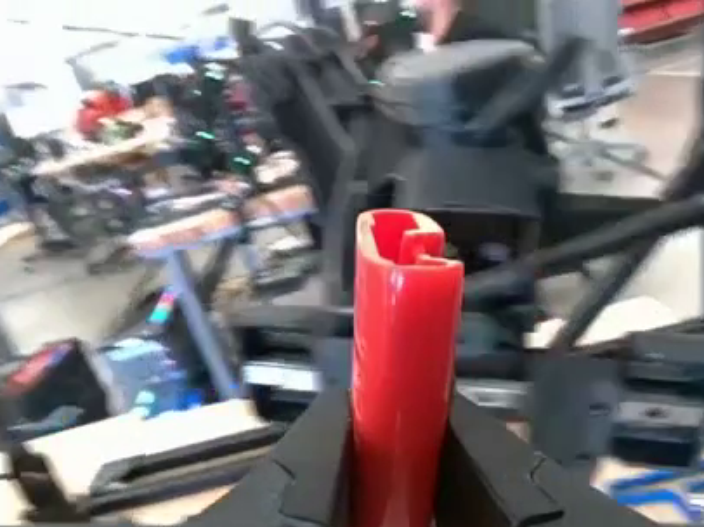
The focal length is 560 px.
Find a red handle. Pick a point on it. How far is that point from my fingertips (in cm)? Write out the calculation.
Where the fingertips would meet: at (395, 415), depth ≈ 11.0 cm
Red handle: at (406, 279), depth ≈ 7.6 cm
Forward = object depth - fingertip depth = 7.6 - 11.0 = -3.4 cm
Right of the fingertips ≈ -0.2 cm
Down from the fingertips ≈ -2.4 cm
Straight-line distance = √(forward² + right² + down²) = √((-3.4)² + (-0.2)² + (-2.4)²) = 4.2 cm
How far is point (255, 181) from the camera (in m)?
1.888
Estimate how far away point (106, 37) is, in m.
4.401
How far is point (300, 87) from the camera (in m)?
0.424
